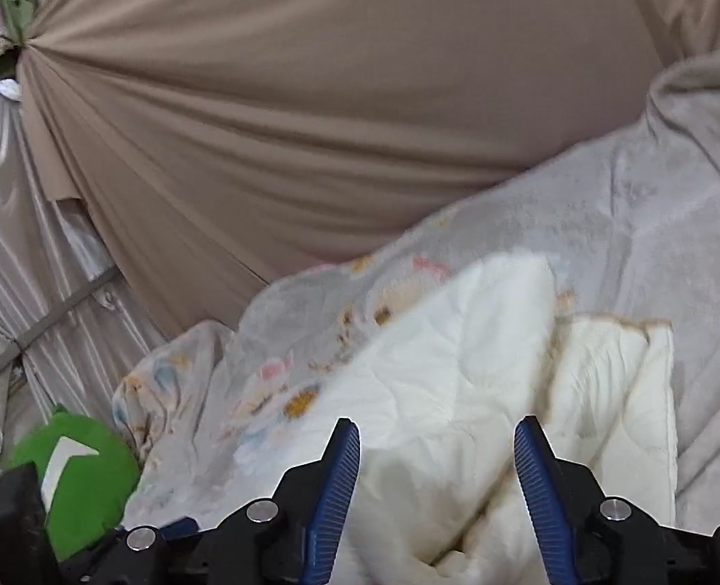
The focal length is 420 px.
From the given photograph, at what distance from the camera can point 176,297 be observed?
111.8 cm

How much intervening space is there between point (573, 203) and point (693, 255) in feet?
0.735

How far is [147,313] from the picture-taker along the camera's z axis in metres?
1.109

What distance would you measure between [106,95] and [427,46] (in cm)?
75.7

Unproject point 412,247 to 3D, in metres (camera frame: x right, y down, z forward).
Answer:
(0.093, -0.081, 0.746)

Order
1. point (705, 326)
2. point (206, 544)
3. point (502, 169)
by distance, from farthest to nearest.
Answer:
point (502, 169) → point (705, 326) → point (206, 544)

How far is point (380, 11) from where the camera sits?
57.3cm

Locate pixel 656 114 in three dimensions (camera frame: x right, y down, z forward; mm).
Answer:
(418, -278, 469)

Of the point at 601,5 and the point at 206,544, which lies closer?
the point at 206,544

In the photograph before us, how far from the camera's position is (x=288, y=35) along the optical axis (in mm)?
626

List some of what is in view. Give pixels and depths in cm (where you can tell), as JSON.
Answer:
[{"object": "green cushion", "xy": [85, 482]}, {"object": "beige curtain", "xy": [365, 73], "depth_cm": 64.5}]

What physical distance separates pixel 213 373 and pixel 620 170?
949mm

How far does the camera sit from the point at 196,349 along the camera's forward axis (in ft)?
3.498

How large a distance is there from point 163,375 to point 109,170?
1.789ft

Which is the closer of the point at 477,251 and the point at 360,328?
the point at 477,251

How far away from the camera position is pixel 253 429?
0.644 meters

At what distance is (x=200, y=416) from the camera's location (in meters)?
0.863

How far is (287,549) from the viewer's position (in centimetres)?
6.9
